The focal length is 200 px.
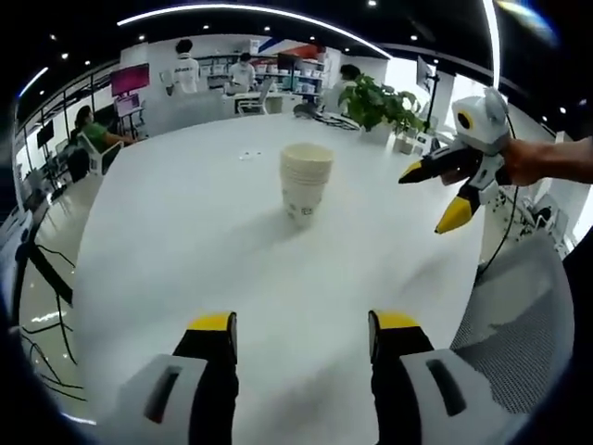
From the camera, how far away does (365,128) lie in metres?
0.767

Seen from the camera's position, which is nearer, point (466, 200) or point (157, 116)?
point (466, 200)

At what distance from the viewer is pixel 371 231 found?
12.61 inches

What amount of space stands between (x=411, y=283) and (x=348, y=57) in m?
7.196

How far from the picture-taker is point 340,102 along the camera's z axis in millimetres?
709

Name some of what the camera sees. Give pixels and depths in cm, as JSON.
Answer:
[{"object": "potted plant", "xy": [378, 99], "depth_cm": 62.1}, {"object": "white round table", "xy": [185, 268], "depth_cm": 22.6}]

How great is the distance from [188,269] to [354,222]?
27.2cm

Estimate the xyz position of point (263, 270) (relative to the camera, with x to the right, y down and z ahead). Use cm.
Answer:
(-4.9, 6.2, 24.2)

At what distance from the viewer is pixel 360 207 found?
372mm

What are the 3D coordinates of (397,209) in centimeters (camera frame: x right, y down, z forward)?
(20.1, -2.4, 38.0)

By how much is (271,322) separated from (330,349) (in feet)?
0.230

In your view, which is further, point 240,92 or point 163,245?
point 240,92

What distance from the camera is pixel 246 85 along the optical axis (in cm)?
298.8

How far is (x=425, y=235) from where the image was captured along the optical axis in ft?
1.072

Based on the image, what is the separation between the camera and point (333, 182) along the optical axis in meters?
0.435

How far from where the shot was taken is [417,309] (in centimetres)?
20.9

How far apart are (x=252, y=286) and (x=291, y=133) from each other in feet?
2.174

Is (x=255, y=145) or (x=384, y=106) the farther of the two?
(x=384, y=106)
